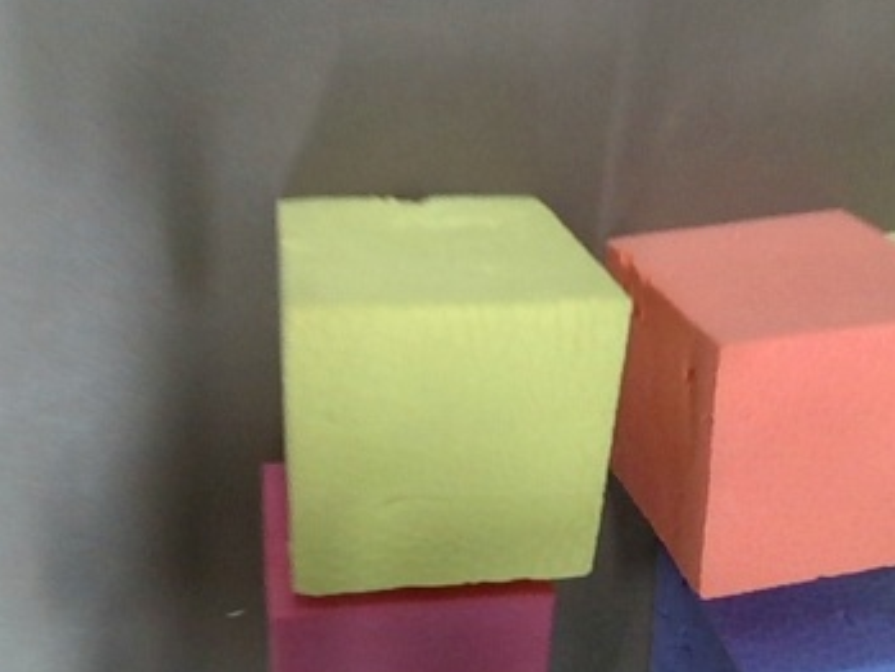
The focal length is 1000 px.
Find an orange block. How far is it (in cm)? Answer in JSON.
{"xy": [809, 368], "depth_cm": 18.0}
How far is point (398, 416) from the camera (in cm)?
17.0
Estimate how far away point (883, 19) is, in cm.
21.6
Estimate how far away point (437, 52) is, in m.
0.205
